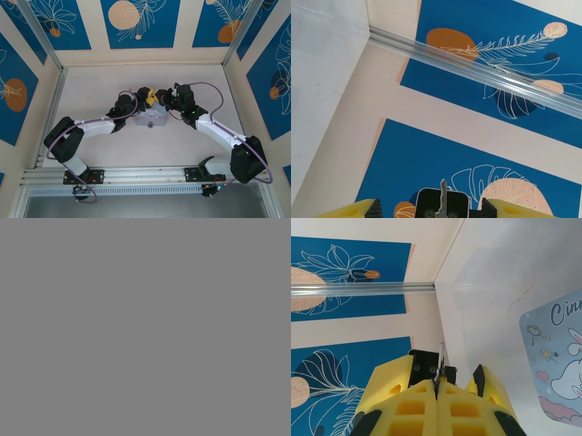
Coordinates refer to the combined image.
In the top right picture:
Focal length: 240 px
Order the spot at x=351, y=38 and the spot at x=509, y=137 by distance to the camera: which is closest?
The spot at x=351, y=38.

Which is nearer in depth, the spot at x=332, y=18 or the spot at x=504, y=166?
The spot at x=332, y=18.

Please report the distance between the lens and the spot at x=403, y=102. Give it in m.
0.702 m.

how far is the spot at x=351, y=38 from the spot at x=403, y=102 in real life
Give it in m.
0.224 m.

